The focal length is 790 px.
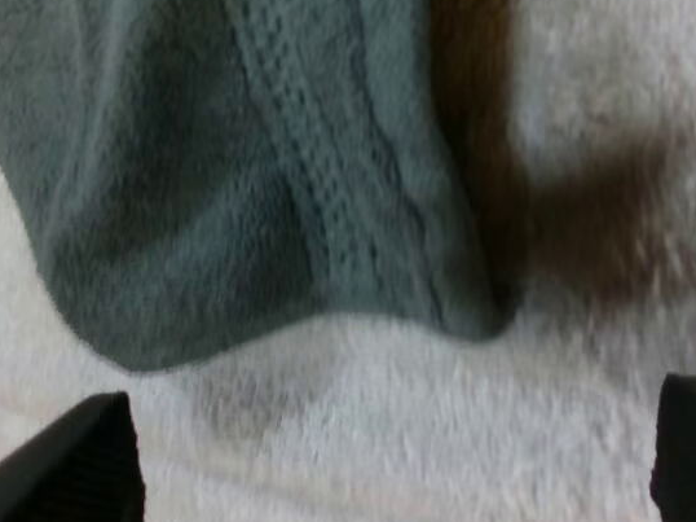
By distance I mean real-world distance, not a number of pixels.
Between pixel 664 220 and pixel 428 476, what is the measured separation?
9.3 centimetres

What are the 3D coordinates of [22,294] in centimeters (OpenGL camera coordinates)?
(-14.6, -1.5, -35.8)

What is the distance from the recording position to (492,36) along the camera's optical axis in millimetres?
177

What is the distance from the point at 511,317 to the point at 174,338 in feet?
0.34

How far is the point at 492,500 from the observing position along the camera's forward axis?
19.6 centimetres

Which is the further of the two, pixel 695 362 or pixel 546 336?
pixel 546 336

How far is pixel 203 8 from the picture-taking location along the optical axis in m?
0.21

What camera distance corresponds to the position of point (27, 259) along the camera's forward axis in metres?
0.35

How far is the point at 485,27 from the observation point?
17.7 cm

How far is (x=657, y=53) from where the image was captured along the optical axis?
0.15 meters

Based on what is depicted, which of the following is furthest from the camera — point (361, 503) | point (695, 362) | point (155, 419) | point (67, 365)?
point (67, 365)

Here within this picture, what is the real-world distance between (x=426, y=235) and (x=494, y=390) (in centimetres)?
4.2

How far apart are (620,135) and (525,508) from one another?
0.09 meters

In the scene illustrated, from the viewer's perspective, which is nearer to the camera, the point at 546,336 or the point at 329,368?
the point at 546,336

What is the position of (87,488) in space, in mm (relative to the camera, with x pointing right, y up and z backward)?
(-29, -25, -88)

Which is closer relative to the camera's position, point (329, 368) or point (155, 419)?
point (329, 368)

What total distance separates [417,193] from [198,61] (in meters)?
0.07

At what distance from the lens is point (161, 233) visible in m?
0.23

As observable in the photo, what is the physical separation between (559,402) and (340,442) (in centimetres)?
7.4

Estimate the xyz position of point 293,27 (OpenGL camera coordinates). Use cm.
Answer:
(-1.3, 5.6, -19.0)

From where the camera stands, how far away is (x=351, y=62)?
180 millimetres

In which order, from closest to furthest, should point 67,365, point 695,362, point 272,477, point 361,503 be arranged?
point 695,362
point 361,503
point 272,477
point 67,365

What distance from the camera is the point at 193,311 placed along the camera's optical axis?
0.23 meters
